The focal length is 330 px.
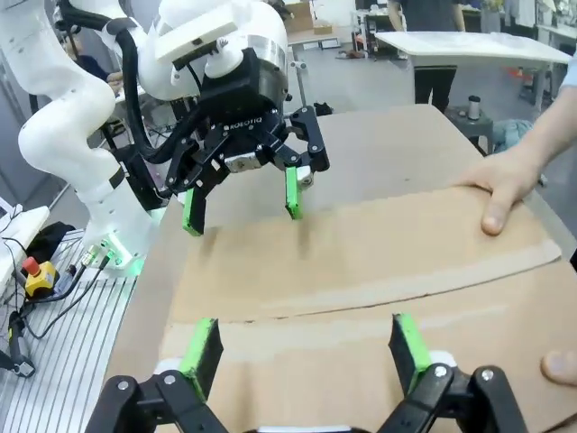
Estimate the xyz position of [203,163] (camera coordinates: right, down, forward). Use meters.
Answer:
(-0.076, -0.060, 0.304)

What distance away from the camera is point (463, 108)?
1708mm

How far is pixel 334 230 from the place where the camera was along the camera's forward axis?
1.034 ft

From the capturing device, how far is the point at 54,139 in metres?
0.506

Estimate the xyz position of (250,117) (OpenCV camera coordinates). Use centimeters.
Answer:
(-3.3, -10.8, 31.1)

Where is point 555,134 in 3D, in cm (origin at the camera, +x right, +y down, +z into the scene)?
(29.9, -10.1, 26.2)

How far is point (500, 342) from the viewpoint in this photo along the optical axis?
188 millimetres

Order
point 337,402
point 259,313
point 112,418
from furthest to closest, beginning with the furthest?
point 259,313, point 337,402, point 112,418

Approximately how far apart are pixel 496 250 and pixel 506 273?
0.090 ft

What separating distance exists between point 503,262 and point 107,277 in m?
0.841

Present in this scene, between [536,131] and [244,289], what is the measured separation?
1.163 feet

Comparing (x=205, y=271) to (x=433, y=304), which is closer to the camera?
(x=433, y=304)

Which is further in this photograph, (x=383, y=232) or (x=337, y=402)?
(x=383, y=232)

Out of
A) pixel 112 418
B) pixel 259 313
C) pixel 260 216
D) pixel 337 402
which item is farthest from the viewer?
pixel 260 216

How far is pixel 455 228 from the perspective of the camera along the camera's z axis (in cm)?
27.9

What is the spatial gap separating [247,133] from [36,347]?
80.4 cm

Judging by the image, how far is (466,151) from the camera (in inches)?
19.03

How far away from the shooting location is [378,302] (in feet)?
0.802

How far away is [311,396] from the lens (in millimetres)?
198

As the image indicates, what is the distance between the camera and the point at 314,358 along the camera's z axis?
0.221 meters

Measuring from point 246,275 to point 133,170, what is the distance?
2.233m

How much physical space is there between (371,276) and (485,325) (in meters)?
0.102

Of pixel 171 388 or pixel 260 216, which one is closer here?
pixel 171 388
